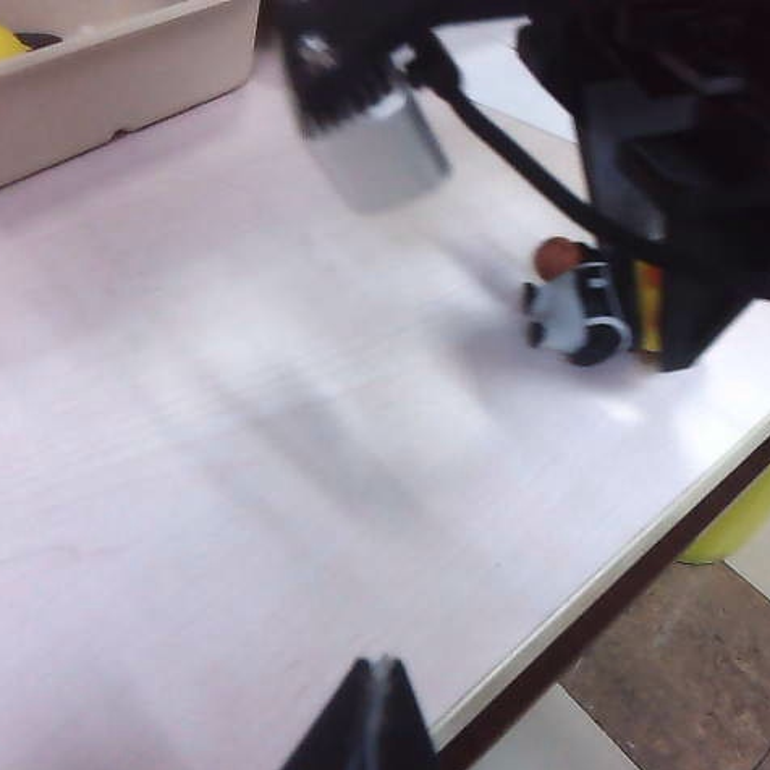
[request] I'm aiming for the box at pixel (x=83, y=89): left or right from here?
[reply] left
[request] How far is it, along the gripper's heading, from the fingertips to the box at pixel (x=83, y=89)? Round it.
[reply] about 0.21 m
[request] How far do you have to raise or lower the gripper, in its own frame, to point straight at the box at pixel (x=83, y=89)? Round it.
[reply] up: 0.05 m
